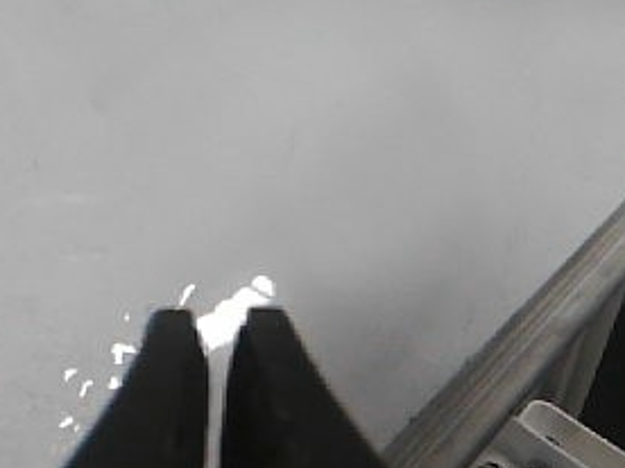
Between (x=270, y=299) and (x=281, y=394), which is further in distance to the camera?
(x=270, y=299)

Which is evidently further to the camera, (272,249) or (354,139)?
(354,139)

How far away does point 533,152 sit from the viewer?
17.02 inches

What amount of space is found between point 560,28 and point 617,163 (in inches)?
2.42

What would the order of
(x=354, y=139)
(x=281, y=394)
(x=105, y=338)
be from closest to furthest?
(x=281, y=394)
(x=105, y=338)
(x=354, y=139)

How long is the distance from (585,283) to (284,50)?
0.477 ft

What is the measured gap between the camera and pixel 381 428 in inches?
13.10

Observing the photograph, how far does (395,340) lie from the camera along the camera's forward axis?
34.9 cm

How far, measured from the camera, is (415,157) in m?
0.384

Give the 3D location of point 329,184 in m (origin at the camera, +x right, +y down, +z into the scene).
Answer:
(0.005, -0.016, 0.352)

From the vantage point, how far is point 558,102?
457mm

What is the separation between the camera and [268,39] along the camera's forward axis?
1.155 ft

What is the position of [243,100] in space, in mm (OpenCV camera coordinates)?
(-21, -40, 337)

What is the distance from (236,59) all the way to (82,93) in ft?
0.199

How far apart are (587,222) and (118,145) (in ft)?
0.693

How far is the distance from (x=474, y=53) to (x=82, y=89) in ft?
0.598

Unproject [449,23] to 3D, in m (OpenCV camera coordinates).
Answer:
(0.052, -0.080, 0.423)

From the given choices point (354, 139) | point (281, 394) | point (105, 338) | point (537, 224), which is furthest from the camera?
point (537, 224)

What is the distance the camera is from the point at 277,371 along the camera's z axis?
9.9cm

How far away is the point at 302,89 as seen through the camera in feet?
1.169

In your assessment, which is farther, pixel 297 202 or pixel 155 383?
pixel 297 202

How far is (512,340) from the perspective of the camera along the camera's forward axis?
382 mm

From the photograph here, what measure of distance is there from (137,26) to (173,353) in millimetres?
230
